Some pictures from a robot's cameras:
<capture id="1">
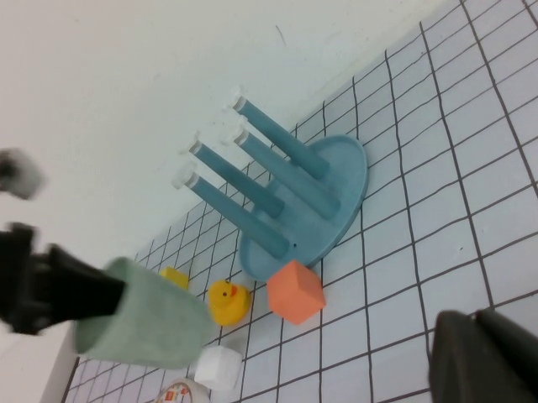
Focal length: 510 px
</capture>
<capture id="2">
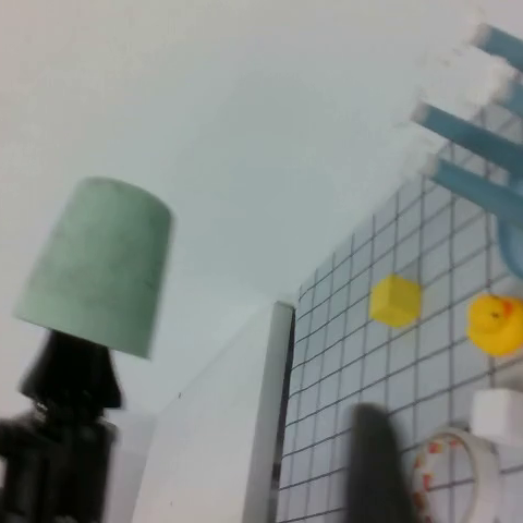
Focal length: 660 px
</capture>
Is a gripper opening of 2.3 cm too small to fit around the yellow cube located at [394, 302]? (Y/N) Y.
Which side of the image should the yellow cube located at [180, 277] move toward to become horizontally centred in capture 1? Right.
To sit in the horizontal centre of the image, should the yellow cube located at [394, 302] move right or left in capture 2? Left.
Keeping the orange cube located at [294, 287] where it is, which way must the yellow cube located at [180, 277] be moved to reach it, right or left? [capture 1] Right.
